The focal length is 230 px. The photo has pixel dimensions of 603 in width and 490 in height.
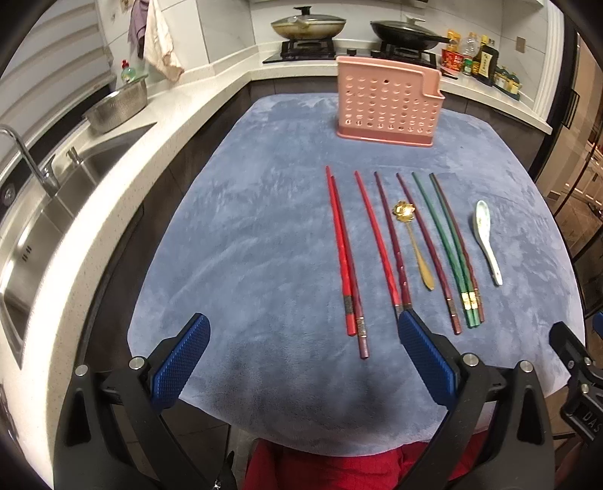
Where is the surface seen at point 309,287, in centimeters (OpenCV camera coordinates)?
(0.7, 4.3, 23.1)

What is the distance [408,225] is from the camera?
0.864ft

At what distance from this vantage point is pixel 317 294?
226 mm

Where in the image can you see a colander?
(117,107)

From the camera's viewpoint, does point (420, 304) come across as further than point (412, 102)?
No

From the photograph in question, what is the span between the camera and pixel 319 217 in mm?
280

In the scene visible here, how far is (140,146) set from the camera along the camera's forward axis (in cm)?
33.8

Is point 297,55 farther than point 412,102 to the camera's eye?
Yes

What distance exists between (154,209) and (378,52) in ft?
2.893

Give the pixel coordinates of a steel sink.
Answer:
(57,196)

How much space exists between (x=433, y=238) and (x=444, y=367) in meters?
0.224

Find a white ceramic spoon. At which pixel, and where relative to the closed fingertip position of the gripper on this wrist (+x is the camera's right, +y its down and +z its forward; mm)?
(486,238), offset (244, -43, 104)

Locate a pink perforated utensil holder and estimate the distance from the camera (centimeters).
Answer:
(388, 104), 30.6 centimeters

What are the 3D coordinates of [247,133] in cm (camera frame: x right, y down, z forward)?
(-10.8, -22.0, 41.6)

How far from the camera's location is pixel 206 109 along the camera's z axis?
1.403 feet

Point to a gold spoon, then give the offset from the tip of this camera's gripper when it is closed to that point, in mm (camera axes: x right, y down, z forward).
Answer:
(413,241), offset (130, -38, 120)

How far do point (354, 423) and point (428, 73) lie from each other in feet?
1.671

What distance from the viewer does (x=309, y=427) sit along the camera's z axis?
156 mm

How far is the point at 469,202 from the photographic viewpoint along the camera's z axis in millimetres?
278

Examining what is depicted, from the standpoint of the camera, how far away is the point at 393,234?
10.04 inches

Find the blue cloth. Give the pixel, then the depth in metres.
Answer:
(245, 245), 0.265 metres

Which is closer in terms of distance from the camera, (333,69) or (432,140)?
(432,140)

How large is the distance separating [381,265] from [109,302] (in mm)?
355
